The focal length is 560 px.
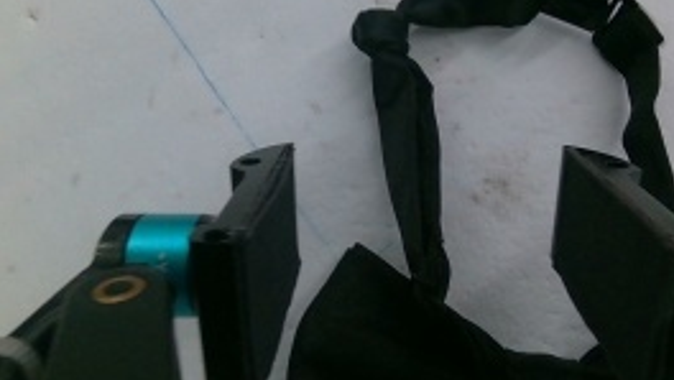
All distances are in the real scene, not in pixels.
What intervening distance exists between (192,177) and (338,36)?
5.7cm

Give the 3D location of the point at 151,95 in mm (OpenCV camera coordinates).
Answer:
(-53, -27, 162)

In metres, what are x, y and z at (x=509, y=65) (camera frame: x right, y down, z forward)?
(0.048, -0.035, 0.149)

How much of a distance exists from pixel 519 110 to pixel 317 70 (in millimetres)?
57

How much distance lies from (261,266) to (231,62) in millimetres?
96

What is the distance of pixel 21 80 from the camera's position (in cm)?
16.9

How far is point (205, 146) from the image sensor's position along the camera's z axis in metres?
0.154

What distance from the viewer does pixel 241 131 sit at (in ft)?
0.506

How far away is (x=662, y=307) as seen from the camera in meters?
0.068

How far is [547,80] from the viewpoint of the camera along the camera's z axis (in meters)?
0.147

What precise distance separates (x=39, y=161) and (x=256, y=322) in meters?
0.112

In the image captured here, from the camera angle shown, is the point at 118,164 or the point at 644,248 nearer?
the point at 644,248

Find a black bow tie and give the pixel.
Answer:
(432, 365)

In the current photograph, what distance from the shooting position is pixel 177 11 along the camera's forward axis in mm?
170

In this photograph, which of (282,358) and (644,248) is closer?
(644,248)

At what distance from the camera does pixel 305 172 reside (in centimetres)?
14.8

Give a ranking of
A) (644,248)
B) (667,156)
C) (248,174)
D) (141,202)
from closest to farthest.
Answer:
(644,248) → (248,174) → (667,156) → (141,202)

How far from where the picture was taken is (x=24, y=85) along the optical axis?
0.554 ft
